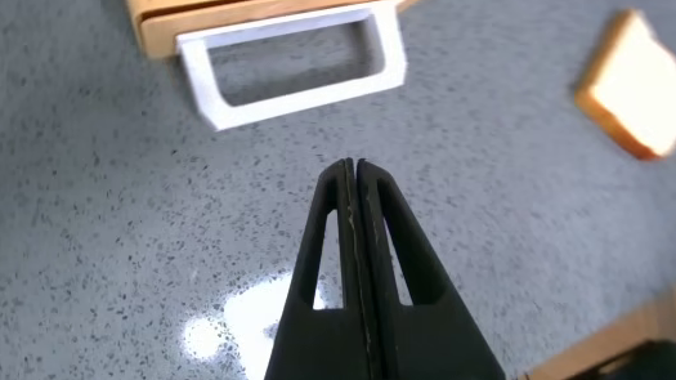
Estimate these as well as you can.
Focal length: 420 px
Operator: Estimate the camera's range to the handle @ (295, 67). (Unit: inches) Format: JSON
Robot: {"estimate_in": 12.2}
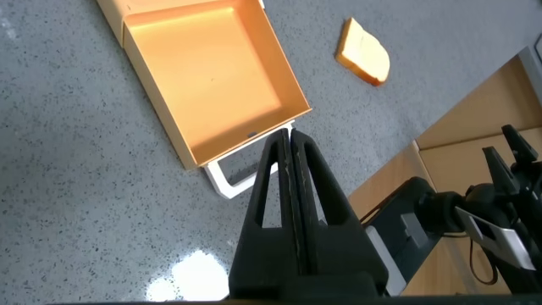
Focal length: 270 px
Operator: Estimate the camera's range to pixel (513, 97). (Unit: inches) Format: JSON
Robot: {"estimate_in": 54.0}
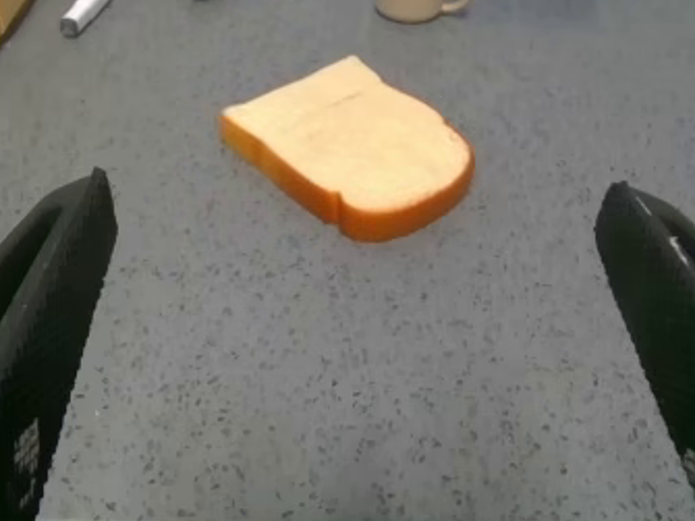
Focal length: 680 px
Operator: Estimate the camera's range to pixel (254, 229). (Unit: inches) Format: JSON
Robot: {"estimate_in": 14.1}
